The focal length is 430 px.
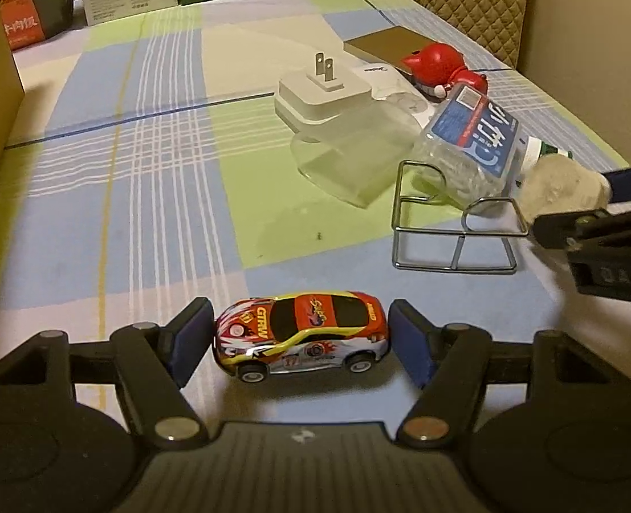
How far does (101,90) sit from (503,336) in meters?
0.373

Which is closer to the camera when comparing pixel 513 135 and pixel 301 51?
pixel 513 135

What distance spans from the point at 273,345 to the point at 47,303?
13.8 centimetres

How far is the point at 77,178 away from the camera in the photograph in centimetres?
25.8

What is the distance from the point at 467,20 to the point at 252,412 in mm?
837

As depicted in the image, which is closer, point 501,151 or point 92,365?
point 92,365

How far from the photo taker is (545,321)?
0.190 meters

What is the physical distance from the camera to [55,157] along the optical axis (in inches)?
10.79

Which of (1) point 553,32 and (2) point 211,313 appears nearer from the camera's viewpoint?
(2) point 211,313

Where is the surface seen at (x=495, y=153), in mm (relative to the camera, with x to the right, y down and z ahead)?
(105, -57, 227)

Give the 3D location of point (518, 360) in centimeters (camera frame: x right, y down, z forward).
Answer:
(4.7, 2.5, 8.9)

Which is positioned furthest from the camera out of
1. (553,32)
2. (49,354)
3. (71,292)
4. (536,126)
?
(553,32)

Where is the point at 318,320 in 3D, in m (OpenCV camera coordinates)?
(0.001, 0.021, 0.141)

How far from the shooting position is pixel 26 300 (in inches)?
7.57

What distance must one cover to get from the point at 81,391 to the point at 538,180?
0.248m

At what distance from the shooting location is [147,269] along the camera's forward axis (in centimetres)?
21.1

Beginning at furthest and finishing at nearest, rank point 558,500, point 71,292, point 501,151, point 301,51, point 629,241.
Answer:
point 301,51 → point 501,151 → point 71,292 → point 629,241 → point 558,500

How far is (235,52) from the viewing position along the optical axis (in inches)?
14.88

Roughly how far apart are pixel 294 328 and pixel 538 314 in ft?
0.429

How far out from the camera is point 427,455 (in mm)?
58

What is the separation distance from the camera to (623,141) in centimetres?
68.3

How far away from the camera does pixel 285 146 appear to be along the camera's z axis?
0.282 metres

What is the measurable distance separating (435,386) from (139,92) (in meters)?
0.351
